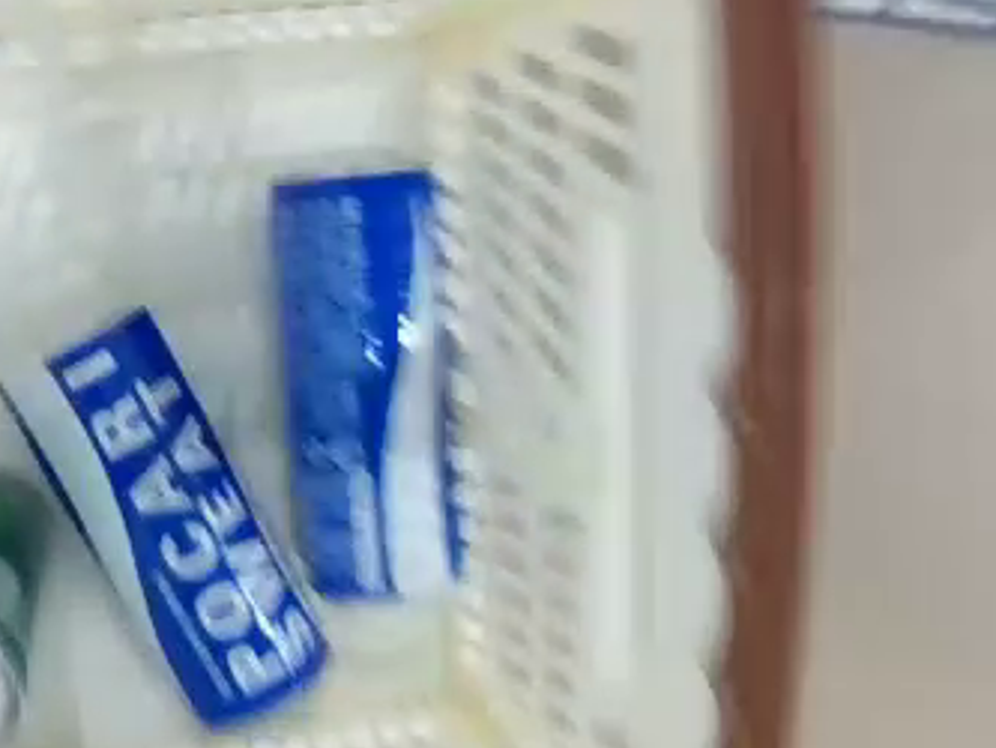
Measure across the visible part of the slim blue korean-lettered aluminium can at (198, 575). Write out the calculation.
True size ≈ 12.4 cm
Opposite edges: (72, 348), (271, 706)
Size in the image = √((271 − 72)² + (706 − 348)²) = 410 px
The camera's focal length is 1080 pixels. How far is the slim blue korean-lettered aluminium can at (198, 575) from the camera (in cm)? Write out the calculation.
Depth = focal length × true size / size in the image = 1080 × 12.4 / 410 = 32.7 cm
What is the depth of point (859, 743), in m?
0.46
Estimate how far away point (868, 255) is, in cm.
39.2
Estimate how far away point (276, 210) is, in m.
0.32
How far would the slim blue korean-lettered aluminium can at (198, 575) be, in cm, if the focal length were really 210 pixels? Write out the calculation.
Depth = focal length × true size / size in the image = 210 × 12.4 / 410 = 6.4 cm
